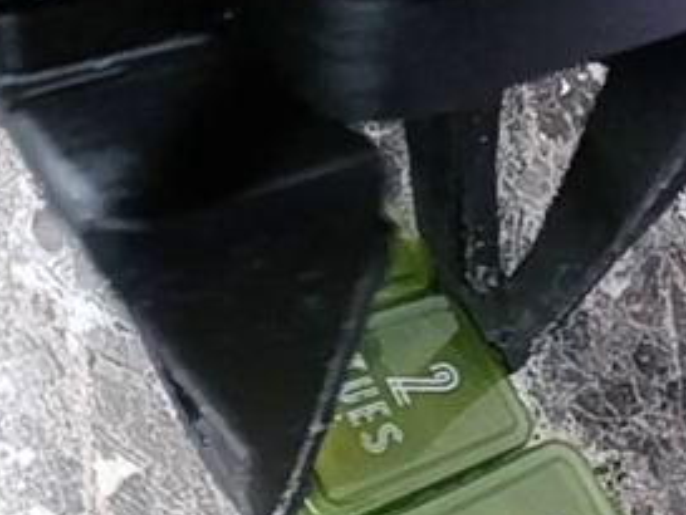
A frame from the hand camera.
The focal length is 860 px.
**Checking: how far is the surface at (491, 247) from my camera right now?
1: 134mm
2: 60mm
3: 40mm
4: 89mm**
1

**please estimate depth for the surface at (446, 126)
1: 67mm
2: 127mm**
2

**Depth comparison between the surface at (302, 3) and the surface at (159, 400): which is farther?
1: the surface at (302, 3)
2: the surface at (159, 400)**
2

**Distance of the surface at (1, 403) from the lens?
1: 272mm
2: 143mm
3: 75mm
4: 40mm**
1

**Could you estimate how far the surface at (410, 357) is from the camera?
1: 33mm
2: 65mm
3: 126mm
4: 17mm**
3

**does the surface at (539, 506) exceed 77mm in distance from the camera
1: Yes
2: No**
1

